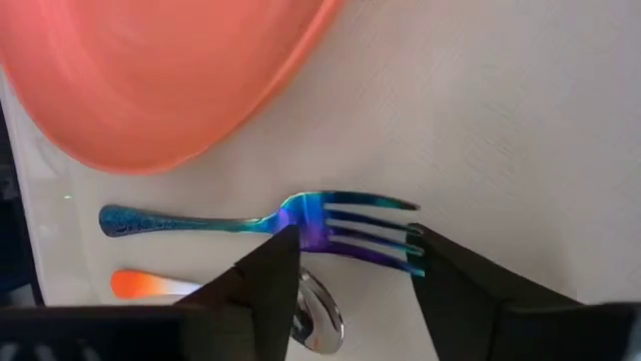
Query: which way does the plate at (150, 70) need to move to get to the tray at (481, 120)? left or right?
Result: Right.
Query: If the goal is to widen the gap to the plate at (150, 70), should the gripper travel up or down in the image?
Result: Down.
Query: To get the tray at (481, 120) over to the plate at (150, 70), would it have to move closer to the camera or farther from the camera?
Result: Farther.
